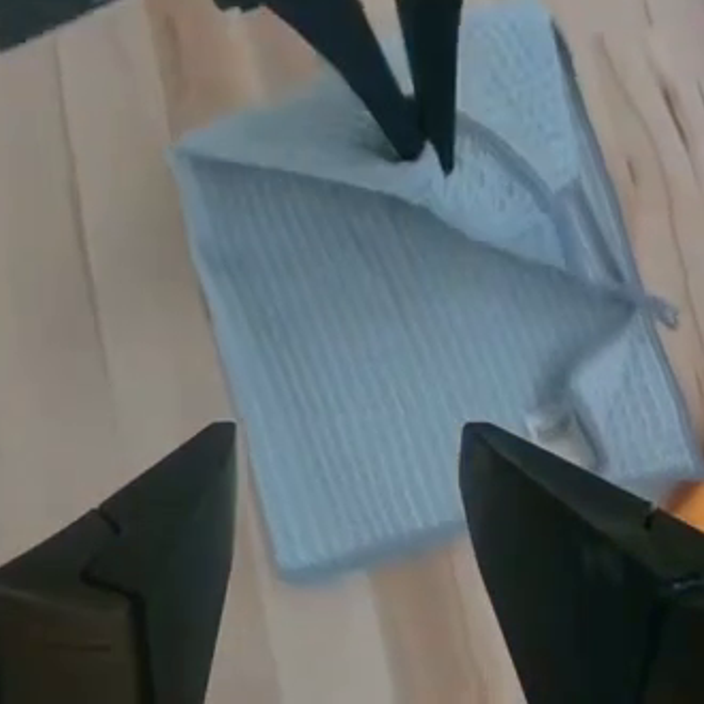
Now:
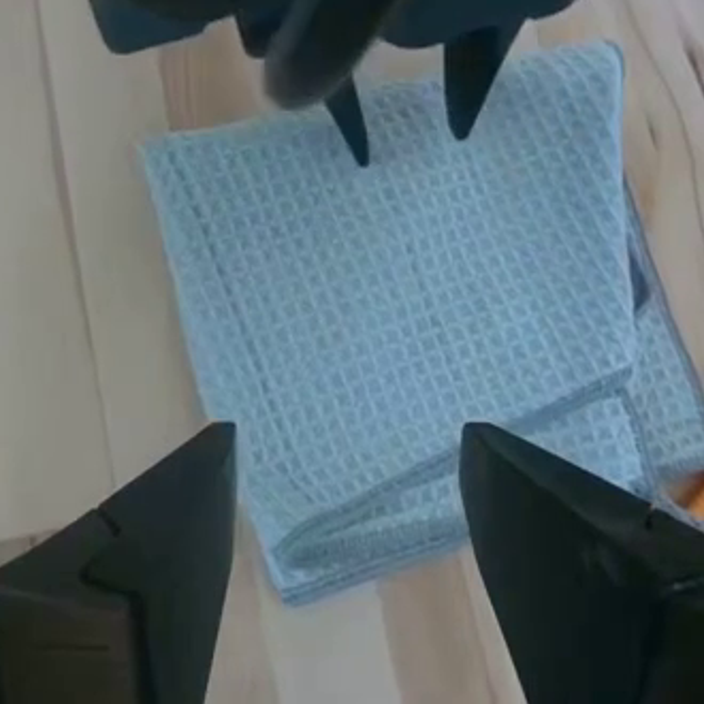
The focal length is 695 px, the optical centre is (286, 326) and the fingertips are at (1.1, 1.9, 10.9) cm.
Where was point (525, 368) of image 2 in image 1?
[520, 376]
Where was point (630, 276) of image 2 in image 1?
[613, 300]
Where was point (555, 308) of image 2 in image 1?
[548, 321]
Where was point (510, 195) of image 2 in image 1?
[499, 219]
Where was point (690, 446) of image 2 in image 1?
[671, 457]
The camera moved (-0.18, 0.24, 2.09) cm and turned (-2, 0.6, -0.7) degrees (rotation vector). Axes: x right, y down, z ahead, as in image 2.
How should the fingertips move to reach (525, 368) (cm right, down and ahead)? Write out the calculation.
In image 1: (520, 376)
Lens distortion: too large to triangulate
Depth by eye: about 28.3 cm
Right of the camera = (x - centre x) * depth / focal length = (525 - 286) * 28.3 / 695 = 9.7 cm
Down from the camera = (y - centre y) * depth / focal length = (368 - 326) * 28.3 / 695 = 1.7 cm
Offset = (right, down, depth) - fingertips = (9.7, 1.7, 28.3) - (1.1, 1.9, 10.9) = (8.6, -0.2, 17.4) cm
Between the fingers? no
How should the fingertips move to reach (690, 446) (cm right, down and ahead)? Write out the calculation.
In image 1: (671, 457)
Lens distortion: small
Corrected for the turn = (671, 457) rotated by (2, -0.6, 0.7) degrees = (658, 436)
Parallax in x = 658 - 690 = -32 px
Pixels from centre = 658 - 286 = 372 px
Depth = (focal length * move right - pixels from centre * move ahead) / parallax = (695 * (-0.18) - 372 * 2.09) / (-32) = (-125.1 - 777.48) / (-32) = -902.58 / (-32) = 28.2 cm
Right of the camera: about 16.6 cm
Down from the camera: about 4.9 cm
Offset = (right, down, depth) - fingertips = (16.6, 4.9, 28.2) - (1.1, 1.9, 10.9) = (15.5, 3.0, 17.3) cm
Between the fingers? no
